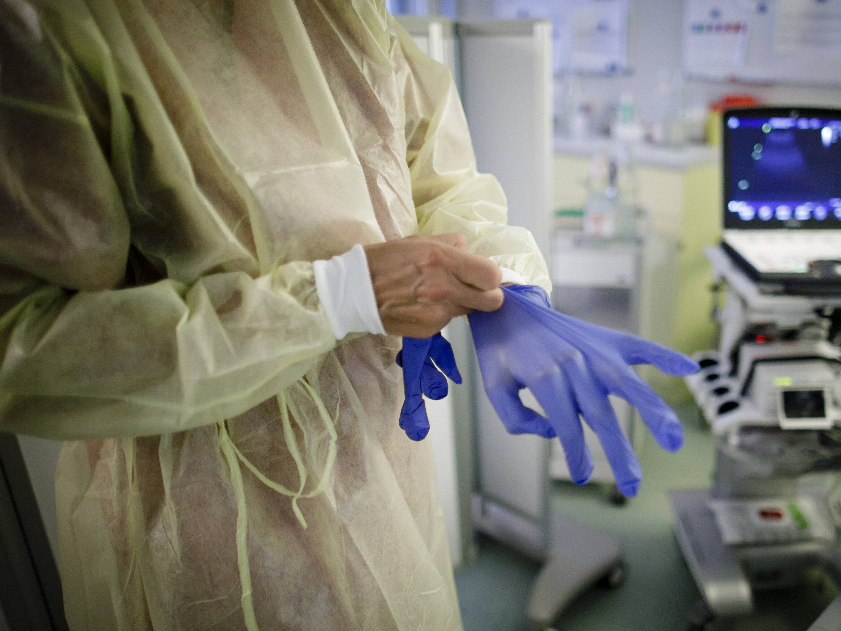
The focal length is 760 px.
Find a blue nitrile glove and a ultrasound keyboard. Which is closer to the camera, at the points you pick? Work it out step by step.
Blue nitrile glove: pixel (572, 380), depth ≈ 70.7 cm
Ultrasound keyboard: pixel (822, 260), depth ≈ 132.8 cm
Depths: 70.7 < 132.8
Answer: blue nitrile glove
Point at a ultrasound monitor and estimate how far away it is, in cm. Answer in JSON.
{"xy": [792, 169], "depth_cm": 144.5}
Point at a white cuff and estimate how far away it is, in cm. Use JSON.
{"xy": [347, 293], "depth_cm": 70.0}
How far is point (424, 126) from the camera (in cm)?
90.8
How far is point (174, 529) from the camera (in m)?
0.745
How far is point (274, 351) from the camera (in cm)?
68.3
